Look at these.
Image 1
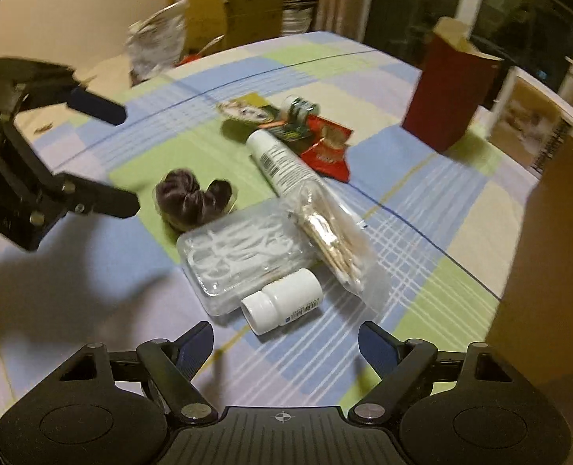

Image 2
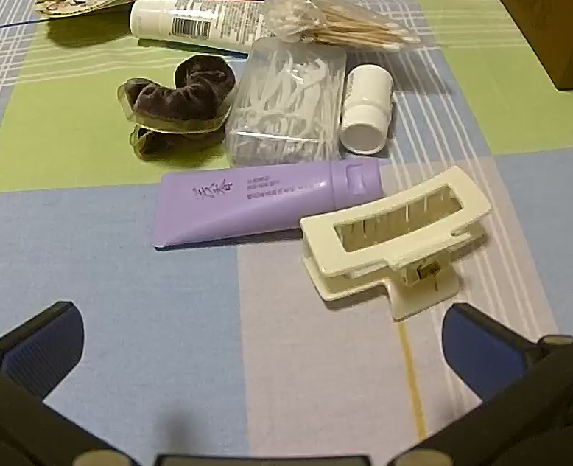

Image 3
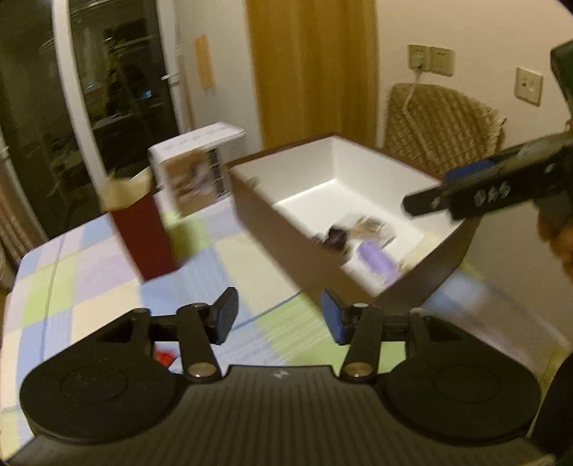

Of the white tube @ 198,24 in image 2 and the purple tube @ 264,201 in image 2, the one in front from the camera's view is the purple tube.
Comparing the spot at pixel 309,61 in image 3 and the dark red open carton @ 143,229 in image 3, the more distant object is the spot at pixel 309,61 in image 3.
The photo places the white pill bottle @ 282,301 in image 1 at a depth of 17 centimetres.
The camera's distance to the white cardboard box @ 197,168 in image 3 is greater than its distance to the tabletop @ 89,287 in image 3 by 11 centimetres.
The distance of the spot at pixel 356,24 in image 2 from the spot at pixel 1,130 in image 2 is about 23 centimetres.
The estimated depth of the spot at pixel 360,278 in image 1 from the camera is 17 centimetres.
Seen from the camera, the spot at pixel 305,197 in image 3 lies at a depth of 54 centimetres.
